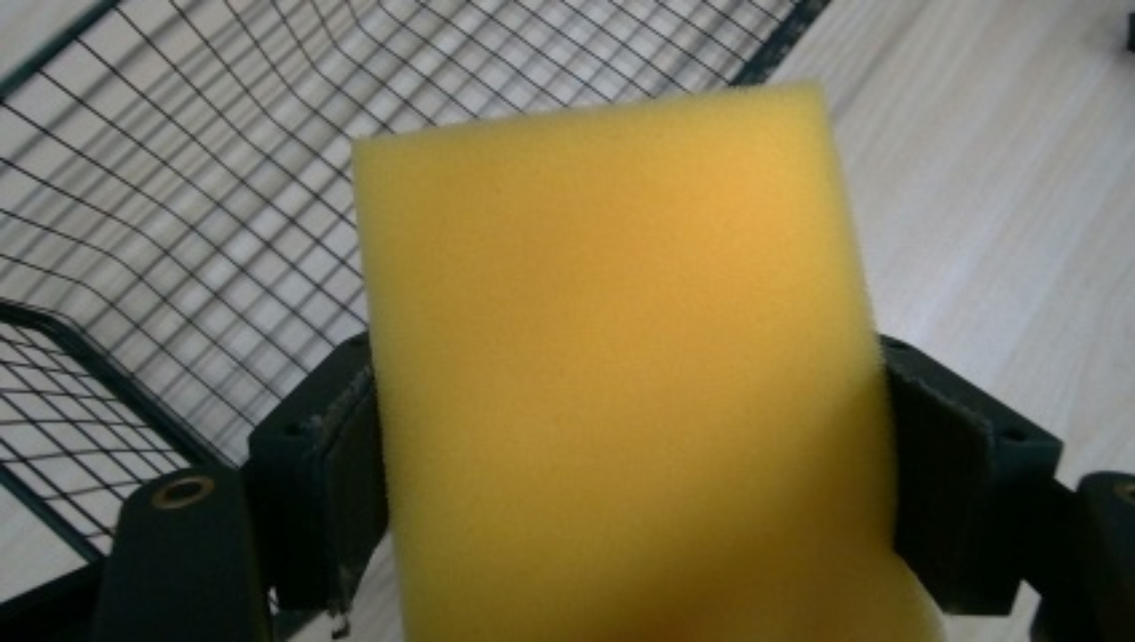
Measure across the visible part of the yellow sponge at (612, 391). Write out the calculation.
Real span ≈ 6.9 cm
Edges: (384, 419), (879, 360)
Span in the image = sqrt((879 - 384)^2 + (419 - 360)^2) = 499 px
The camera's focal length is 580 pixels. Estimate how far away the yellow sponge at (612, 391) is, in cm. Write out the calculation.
Distance from the camera = focal length * real span / span in the image = 580 * 6.9 / 499 = 8.0 cm
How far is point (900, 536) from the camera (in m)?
0.080
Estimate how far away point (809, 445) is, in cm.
7.8
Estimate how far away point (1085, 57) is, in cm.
25.6
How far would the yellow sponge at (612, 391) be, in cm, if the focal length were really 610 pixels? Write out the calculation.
Distance from the camera = focal length * real span / span in the image = 610 * 6.9 / 499 = 8.4 cm
